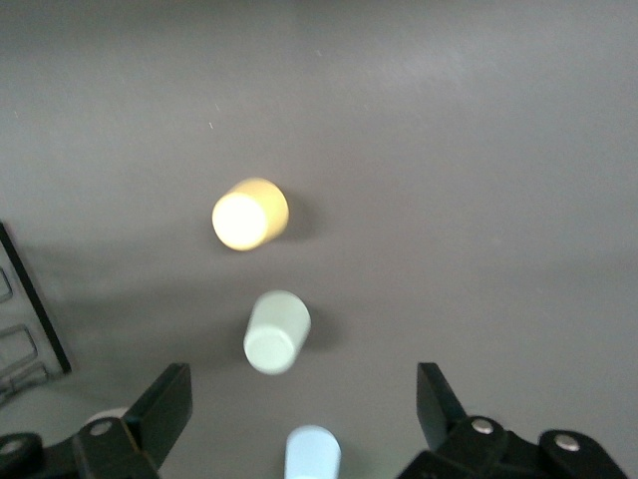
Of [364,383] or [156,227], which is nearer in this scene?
[156,227]

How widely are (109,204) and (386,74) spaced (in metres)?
0.369

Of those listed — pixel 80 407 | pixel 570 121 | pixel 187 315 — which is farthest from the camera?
pixel 80 407

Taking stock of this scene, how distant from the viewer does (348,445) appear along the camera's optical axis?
1.791 feet

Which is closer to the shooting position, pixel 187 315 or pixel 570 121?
pixel 570 121

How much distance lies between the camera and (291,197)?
0.468 metres

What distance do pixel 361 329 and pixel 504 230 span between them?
21.8 centimetres

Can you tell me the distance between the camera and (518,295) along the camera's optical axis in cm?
48.6

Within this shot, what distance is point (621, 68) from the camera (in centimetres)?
42.2

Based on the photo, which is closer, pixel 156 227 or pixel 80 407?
pixel 156 227

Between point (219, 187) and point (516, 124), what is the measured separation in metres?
0.355

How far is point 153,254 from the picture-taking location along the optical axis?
0.492 metres

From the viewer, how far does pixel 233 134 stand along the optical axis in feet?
1.486

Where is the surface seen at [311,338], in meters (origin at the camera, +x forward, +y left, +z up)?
(0.511, 0.013, -0.129)

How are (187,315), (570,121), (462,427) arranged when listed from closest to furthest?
1. (462,427)
2. (570,121)
3. (187,315)

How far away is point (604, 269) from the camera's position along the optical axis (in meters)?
0.474

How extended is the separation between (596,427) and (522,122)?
42.7 centimetres

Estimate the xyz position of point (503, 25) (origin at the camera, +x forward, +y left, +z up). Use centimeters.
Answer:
(41.6, -19.9, 23.5)

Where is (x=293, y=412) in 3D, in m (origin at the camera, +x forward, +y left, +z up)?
(0.537, 0.039, -0.240)

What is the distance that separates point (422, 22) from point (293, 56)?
0.145m

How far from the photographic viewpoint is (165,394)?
0.128 m

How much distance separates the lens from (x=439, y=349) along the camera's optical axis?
0.507m

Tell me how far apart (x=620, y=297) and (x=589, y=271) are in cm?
5.5
